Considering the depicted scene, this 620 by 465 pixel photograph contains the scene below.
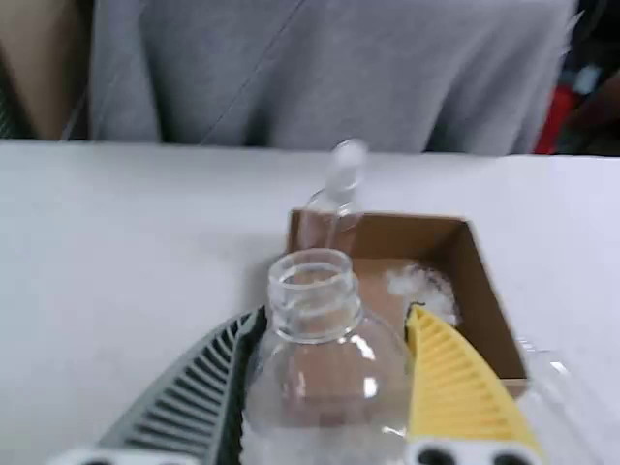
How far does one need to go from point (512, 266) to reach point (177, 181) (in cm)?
33.3

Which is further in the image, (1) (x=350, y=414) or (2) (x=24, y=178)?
(2) (x=24, y=178)

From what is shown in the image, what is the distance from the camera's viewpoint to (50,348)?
12.38 inches

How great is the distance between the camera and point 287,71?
47.4 cm

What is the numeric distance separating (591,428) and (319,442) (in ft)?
1.018

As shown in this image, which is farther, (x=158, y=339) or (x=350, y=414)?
(x=158, y=339)

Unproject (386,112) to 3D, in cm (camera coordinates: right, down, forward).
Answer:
(8.9, -14.3, 51.0)

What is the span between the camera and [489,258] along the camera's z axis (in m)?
0.411

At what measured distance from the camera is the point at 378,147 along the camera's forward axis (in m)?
0.536

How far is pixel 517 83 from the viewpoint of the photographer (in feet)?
1.673

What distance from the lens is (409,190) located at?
0.475 m

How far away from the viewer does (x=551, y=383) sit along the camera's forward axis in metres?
0.339

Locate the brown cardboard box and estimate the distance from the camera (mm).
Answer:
(484, 292), 358 mm

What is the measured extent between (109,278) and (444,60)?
39.6cm

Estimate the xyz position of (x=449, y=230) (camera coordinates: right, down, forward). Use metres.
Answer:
(0.125, -0.005, 0.392)

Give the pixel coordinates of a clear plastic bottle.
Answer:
(320, 379)

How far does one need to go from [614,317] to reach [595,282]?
0.036m

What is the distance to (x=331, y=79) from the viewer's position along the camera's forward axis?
1.553 ft
